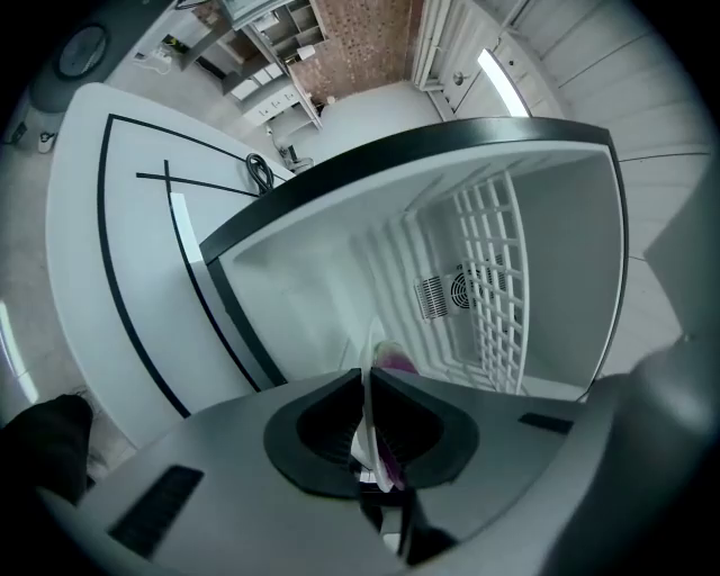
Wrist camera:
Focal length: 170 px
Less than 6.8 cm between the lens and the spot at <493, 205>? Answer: no
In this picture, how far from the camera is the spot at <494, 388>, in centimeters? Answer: About 25.1 cm from the camera.
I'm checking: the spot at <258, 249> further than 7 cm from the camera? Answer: yes
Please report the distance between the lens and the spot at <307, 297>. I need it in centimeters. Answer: About 22.4 cm.
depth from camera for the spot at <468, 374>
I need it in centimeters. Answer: 31.2 cm, roughly.
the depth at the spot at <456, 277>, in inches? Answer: Its depth is about 11.8 in.
